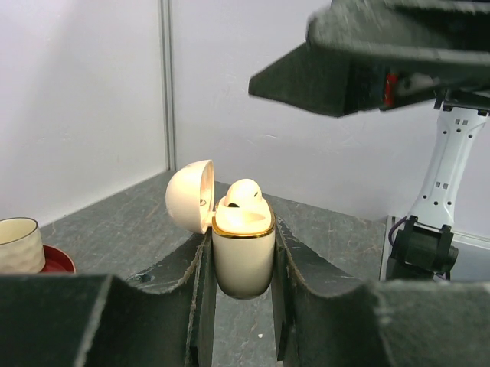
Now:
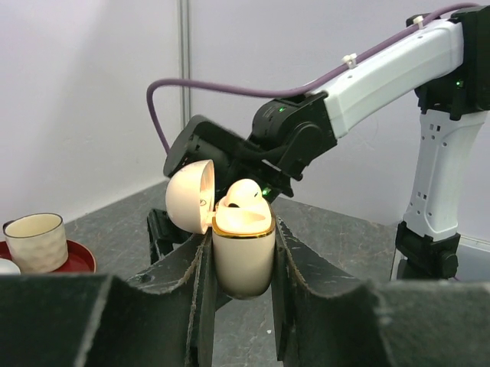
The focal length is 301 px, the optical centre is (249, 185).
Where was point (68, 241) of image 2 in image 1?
[45, 246]
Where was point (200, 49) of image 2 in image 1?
[183, 42]
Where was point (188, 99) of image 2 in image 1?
[171, 93]
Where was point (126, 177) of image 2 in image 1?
[107, 176]
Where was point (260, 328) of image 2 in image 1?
[251, 332]
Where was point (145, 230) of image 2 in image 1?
[128, 232]
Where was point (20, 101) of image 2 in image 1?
out of view
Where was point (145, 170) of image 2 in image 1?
[127, 169]
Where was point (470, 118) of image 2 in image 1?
moved
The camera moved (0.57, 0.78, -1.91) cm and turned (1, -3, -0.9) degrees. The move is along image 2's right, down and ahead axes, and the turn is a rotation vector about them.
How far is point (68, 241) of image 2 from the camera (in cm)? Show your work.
In image 1: (45, 246)
Lens distortion: small
Without the rotation = (45, 246) rotated by (-1, 3, 0.9) degrees = (66, 246)
Disparity in y = 246 - 241 = 5 px, too small to triangulate
Depth by eye ~ 60.0 cm
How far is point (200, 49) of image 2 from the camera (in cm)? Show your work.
In image 1: (183, 42)
Lens distortion: small
Without the rotation = (183, 42) rotated by (-1, 3, 0.9) degrees = (202, 49)
Disparity in x = 202 - 200 = 2 px, too small to triangulate
Depth by eye ~ 94.0 cm
